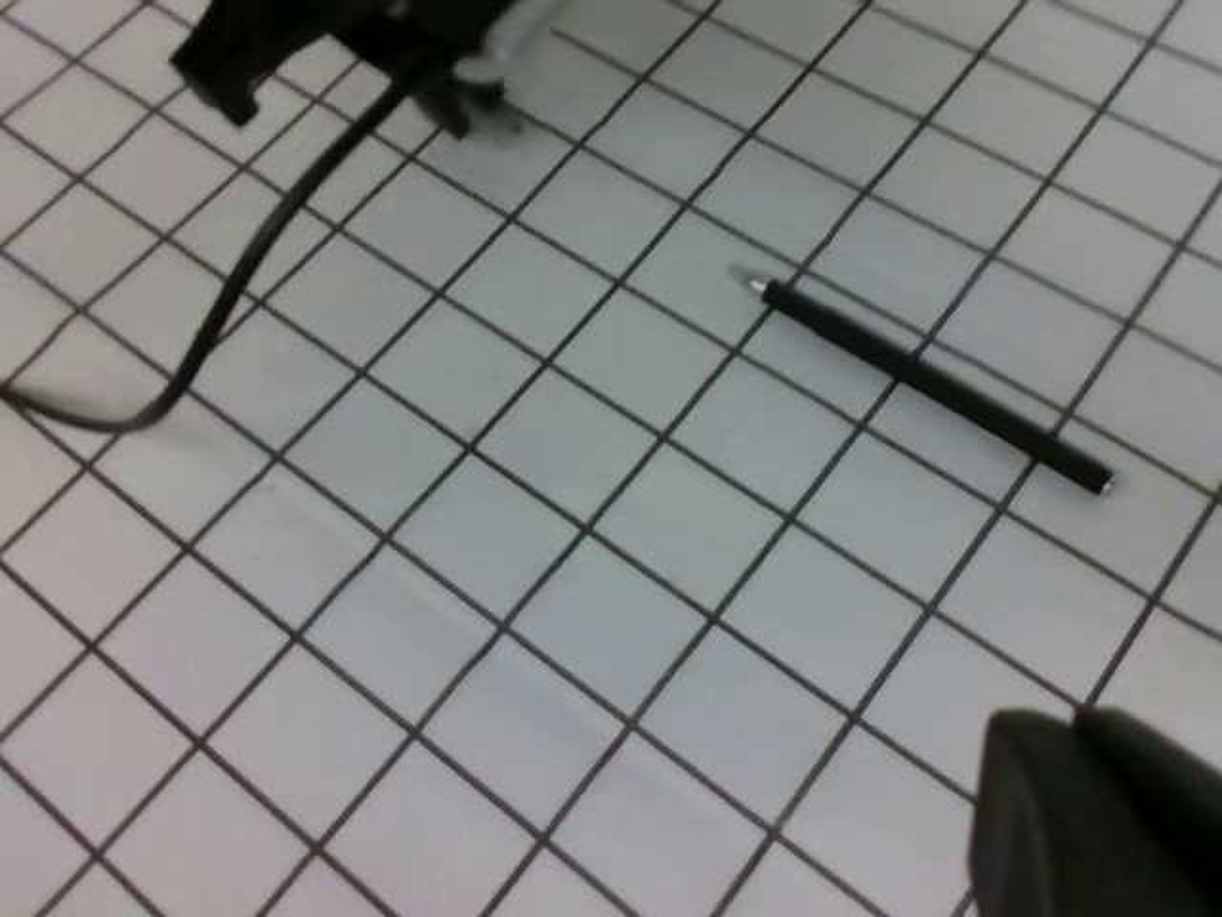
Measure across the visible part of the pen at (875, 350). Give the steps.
Real size ~ 14.1 cm
Opposite edges: (732, 268), (1111, 485)
Apparent size = sqrt((1111 - 732)**2 + (485 - 268)**2) = 437 px
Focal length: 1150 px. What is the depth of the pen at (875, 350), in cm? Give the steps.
Distance from the camera = focal length * real size / apparent size = 1150 * 14.1 / 437 = 37.1 cm
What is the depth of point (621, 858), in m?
0.327
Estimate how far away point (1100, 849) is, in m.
0.088
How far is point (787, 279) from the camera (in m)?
0.399
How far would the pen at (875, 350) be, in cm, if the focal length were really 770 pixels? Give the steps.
Distance from the camera = focal length * real size / apparent size = 770 * 14.1 / 437 = 24.8 cm
